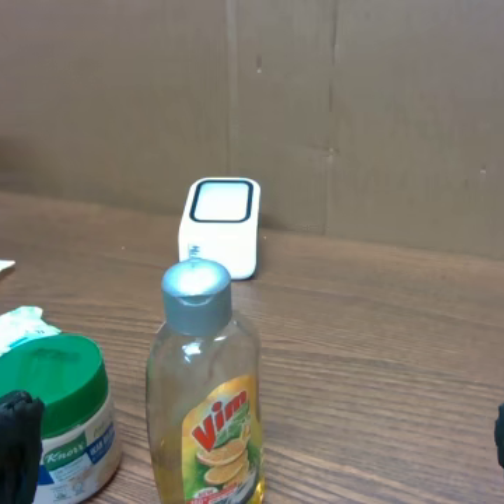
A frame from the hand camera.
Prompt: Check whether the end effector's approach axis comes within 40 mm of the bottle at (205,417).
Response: no

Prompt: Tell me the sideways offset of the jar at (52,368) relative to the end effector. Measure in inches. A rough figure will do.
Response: left: 5 in

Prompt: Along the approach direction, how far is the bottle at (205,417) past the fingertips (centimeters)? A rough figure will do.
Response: 9 cm

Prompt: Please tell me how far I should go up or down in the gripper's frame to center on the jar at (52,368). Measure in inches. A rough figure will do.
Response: down: 4 in

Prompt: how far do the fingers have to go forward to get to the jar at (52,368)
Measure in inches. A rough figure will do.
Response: 5 in

